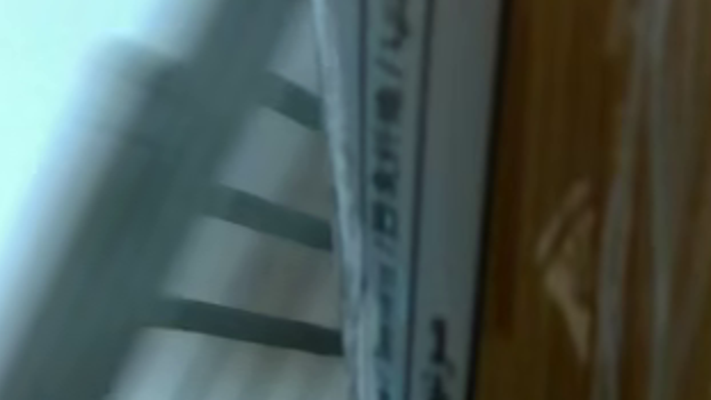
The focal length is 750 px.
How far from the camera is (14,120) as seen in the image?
306 millimetres

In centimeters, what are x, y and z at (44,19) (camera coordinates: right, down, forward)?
(-11.4, -6.8, 29.4)

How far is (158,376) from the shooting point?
0.779 ft

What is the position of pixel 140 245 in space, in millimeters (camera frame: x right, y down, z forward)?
(-58, 12, 220)

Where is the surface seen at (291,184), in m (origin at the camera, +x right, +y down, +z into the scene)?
(-0.019, -0.005, 0.240)

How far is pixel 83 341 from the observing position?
22.0cm

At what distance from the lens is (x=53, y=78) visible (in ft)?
0.99

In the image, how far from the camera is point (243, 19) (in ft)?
0.70

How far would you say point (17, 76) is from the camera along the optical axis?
302 mm

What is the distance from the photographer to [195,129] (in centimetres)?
21.8

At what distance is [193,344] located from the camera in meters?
0.24

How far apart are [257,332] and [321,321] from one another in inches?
0.94

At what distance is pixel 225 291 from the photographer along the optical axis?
0.24 m
